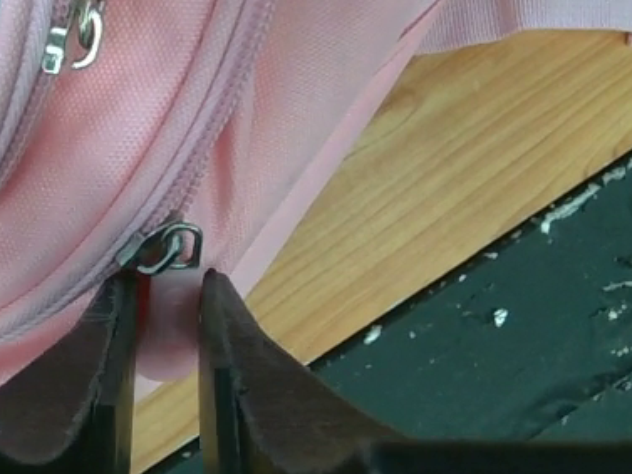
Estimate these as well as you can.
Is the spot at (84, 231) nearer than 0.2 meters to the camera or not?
Yes
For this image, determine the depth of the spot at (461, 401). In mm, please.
262 millimeters
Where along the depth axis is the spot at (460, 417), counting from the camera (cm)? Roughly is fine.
26 centimeters
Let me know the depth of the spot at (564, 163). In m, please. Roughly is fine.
0.26 meters
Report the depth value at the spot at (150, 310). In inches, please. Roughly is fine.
5 inches
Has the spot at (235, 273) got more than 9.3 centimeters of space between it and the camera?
Yes
